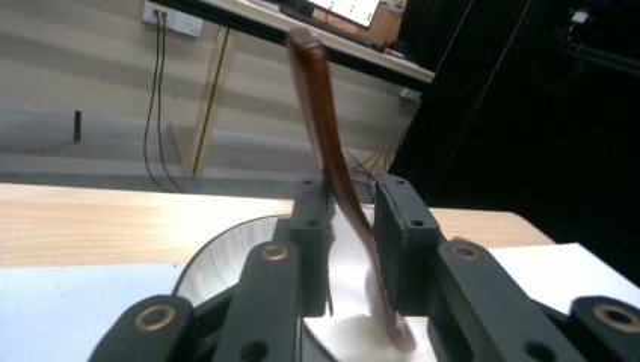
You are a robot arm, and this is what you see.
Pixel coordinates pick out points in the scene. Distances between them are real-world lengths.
Find the distance between the spot at pixel 162,214 and the spot at pixel 278,79. Roughly is fine. Write numbers in words.
One thousand one hundred seventy-four millimetres.

Is the distance from the camera to the spot at pixel 278,79 greater than the distance to the spot at pixel 396,243? Return a boolean.
True

Depth estimate for the spot at pixel 43,290, please. Roughly is fine. Write numbers in words.
One hundred sixty-one millimetres.

Say the depth of the spot at pixel 498,17. Roughly is fine. Write numbers in words.
One thousand one hundred eighty-three millimetres.

